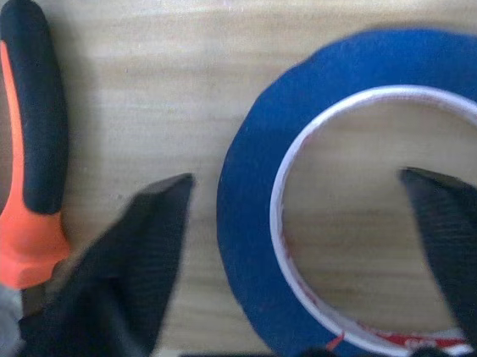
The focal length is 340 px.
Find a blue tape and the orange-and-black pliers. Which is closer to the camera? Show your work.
Blue tape: at (471, 67), depth ≈ 10.0 cm
Orange-and-black pliers: at (32, 240), depth ≈ 12.4 cm
Comparison: 10.0 < 12.4
Closer to the camera: blue tape
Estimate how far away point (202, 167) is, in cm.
12.4
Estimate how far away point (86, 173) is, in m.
0.133
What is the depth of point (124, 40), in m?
0.129
